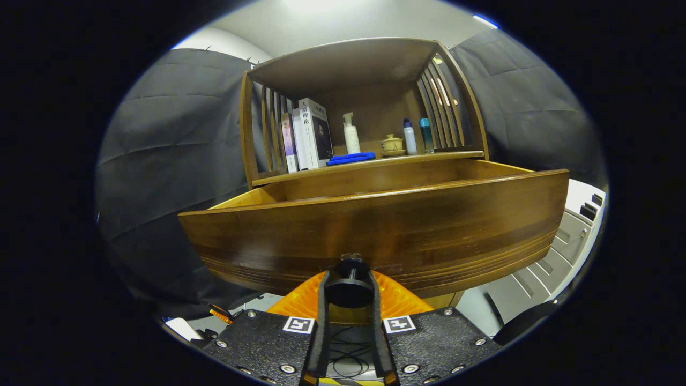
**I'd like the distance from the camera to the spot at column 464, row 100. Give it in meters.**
around 0.262 meters

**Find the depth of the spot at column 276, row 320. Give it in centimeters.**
around 6.0 centimeters

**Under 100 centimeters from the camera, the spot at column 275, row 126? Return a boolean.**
true

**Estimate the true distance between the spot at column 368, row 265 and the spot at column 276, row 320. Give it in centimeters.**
around 10.2 centimeters

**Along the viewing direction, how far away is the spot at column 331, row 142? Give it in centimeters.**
around 68.3 centimeters

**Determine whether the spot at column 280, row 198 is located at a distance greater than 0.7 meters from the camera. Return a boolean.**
false

